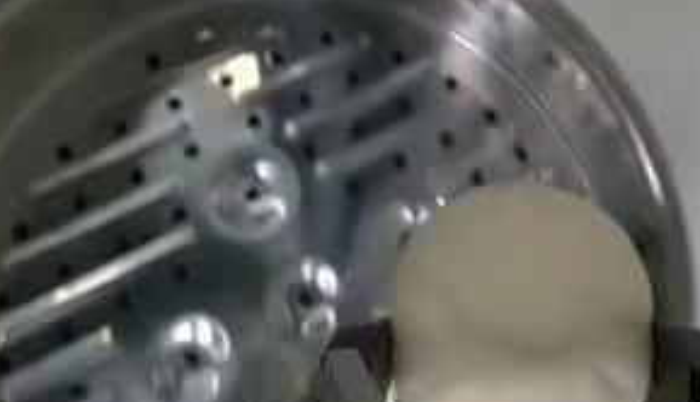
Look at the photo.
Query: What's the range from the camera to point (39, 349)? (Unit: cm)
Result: I'd estimate 35.0 cm.
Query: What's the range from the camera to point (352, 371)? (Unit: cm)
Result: I'd estimate 18.1 cm.
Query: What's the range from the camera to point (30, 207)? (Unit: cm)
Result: I'd estimate 36.0 cm.
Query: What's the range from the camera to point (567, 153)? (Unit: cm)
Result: I'd estimate 36.2 cm.
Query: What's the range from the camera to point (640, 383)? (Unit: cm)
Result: I'd estimate 20.3 cm.
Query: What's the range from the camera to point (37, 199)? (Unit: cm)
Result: I'd estimate 36.1 cm.
